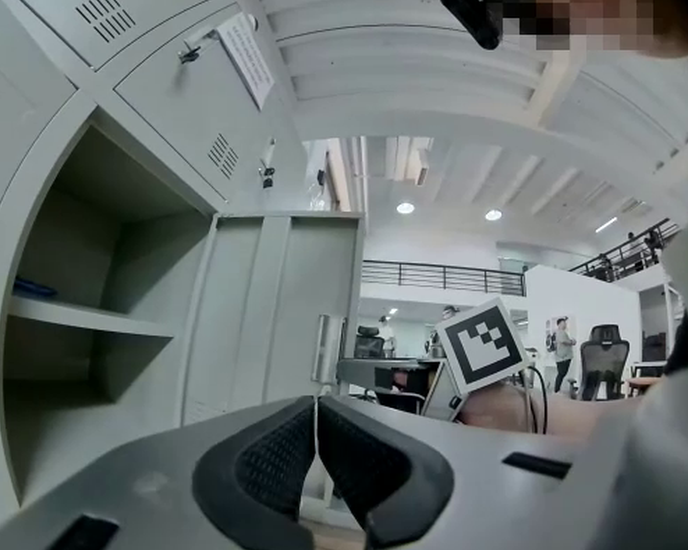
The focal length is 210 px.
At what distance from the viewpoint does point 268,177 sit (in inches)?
17.79

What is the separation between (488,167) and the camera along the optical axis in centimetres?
424.3

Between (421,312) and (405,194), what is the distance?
3350 millimetres

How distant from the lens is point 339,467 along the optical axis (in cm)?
7.7

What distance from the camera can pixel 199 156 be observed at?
265 millimetres

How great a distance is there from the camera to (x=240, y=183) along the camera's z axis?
0.381 metres

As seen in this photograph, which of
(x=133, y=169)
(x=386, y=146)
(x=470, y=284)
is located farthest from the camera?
(x=470, y=284)

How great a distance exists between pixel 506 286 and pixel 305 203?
7195mm

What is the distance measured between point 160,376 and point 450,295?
6.758m

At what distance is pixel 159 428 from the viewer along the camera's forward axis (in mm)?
230

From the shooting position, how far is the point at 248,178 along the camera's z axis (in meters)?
0.408

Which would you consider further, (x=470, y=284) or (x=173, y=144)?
(x=470, y=284)

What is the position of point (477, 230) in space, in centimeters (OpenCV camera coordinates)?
(402.3, -137.7, 599.4)

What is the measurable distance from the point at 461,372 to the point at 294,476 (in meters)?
0.145

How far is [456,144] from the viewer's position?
3958 mm

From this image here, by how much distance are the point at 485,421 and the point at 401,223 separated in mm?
6965

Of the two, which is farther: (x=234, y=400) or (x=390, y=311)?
(x=390, y=311)

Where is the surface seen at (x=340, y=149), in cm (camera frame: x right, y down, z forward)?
(-1.2, -264.5, 416.9)

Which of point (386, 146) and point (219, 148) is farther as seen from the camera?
point (386, 146)

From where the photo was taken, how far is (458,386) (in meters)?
0.149

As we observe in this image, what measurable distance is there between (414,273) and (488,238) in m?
2.546

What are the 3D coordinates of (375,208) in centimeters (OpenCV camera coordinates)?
(101.6, -212.3, 666.6)

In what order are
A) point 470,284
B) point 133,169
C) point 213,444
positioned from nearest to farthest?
point 213,444 → point 133,169 → point 470,284
